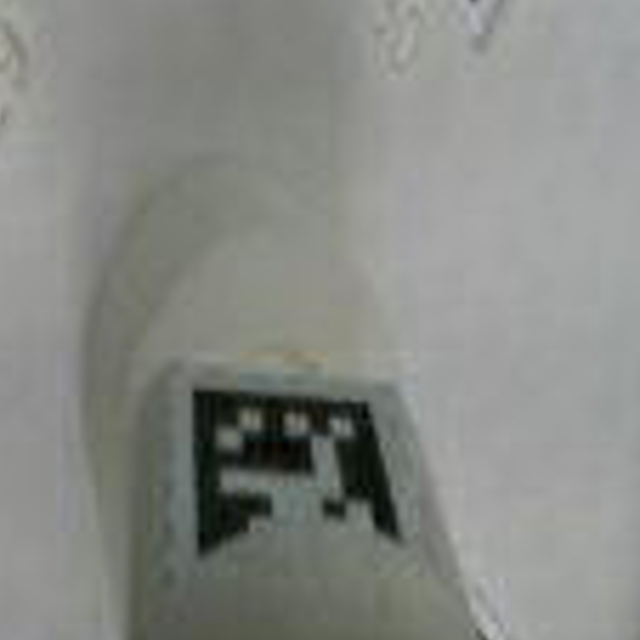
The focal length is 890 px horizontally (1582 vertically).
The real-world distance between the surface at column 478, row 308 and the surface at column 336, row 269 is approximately 1.1 inches.
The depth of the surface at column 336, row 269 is 5.7 inches.
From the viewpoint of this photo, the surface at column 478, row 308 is 6.2 inches away.
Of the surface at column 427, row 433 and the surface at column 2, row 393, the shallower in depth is the surface at column 2, row 393.
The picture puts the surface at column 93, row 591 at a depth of 5.5 inches.
